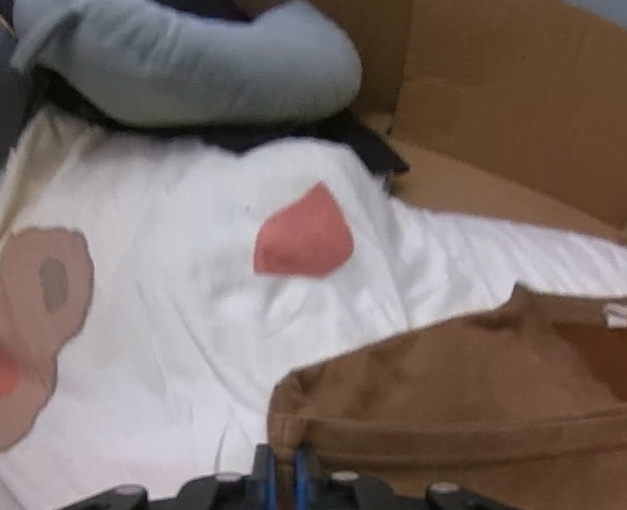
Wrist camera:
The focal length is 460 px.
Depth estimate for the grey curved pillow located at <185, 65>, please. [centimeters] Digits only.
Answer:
26.8
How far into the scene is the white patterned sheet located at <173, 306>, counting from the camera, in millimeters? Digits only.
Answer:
241
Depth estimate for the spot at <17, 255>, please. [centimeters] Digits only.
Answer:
24.4
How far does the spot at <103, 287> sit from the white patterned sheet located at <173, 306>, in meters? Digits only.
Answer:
0.044
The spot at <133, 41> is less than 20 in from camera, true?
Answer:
Yes.
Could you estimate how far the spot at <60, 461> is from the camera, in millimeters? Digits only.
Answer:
192
